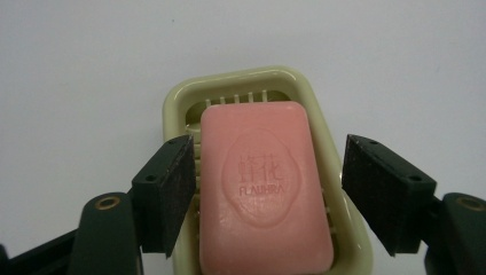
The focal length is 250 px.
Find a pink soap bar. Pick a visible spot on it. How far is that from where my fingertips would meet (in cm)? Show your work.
Where the fingertips would meet: at (264, 154), depth ~ 11.4 cm
Pink soap bar: at (265, 236), depth ~ 9.4 cm
Ahead = object depth - fingertip depth = 9.4 - 11.4 = -2.0 cm
Right of the fingertips ~ -0.1 cm
Down from the fingertips ~ 3.0 cm
Straight-line distance = sqrt(ahead**2 + right**2 + down**2) = sqrt((-2.0)**2 + (-0.1)**2 + 3.0**2) = 3.6 cm
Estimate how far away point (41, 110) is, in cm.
17.1
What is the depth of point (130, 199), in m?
0.065
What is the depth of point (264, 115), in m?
0.118
